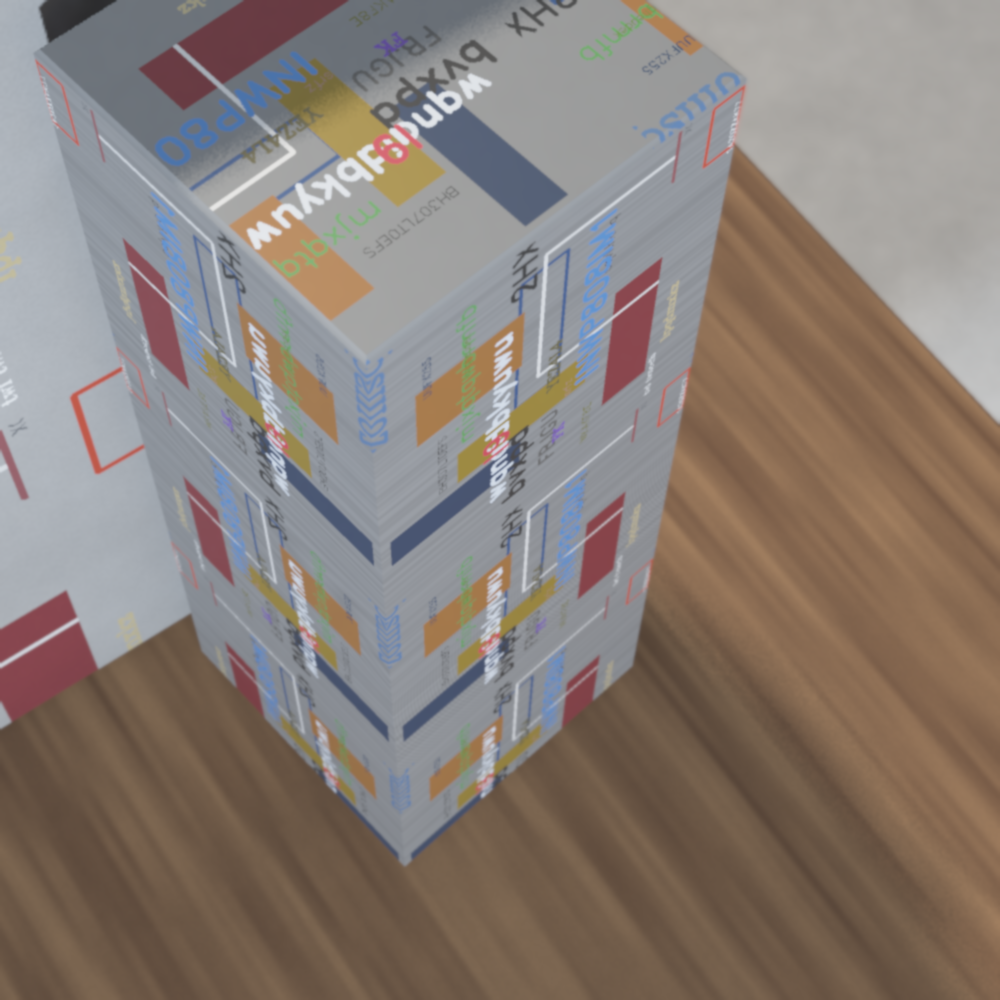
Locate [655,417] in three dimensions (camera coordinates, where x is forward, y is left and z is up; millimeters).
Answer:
(343, -28, 15)

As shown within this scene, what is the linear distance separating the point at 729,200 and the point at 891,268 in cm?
91.0

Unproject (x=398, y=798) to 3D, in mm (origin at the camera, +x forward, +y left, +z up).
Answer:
(389, 21, -61)

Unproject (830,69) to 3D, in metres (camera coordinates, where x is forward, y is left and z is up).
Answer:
(1.489, -0.257, 0.335)

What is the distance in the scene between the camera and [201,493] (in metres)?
0.357

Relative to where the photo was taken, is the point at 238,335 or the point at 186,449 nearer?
the point at 238,335

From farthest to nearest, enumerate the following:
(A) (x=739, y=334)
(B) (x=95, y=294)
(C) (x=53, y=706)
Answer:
1. (A) (x=739, y=334)
2. (C) (x=53, y=706)
3. (B) (x=95, y=294)

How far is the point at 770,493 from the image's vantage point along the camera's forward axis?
47.6 centimetres

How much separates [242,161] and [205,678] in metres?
0.209

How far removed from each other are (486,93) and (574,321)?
0.038 meters

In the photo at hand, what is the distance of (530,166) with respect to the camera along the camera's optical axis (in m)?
0.263

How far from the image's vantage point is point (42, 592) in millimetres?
406

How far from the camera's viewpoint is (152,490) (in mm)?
403

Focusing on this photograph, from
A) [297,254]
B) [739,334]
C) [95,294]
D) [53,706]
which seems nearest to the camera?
[297,254]

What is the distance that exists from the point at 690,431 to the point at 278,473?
195 millimetres

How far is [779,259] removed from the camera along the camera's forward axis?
511mm

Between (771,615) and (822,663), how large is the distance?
0.017m

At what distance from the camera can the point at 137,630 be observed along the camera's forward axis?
0.446m

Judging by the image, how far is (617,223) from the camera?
10.79 inches

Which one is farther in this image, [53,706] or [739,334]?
[739,334]

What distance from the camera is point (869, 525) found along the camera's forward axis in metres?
0.472

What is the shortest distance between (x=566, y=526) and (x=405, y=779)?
69 mm
